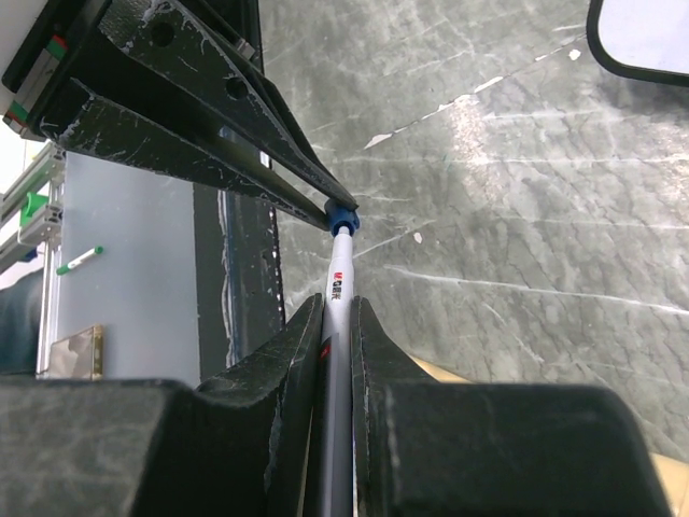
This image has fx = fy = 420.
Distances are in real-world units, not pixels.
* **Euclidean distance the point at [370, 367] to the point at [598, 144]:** 0.212 metres
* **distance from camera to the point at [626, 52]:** 0.201 metres
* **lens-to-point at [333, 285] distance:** 0.146 metres
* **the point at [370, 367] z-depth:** 0.087 metres
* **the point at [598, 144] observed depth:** 0.231 metres
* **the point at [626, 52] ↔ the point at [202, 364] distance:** 0.402 metres
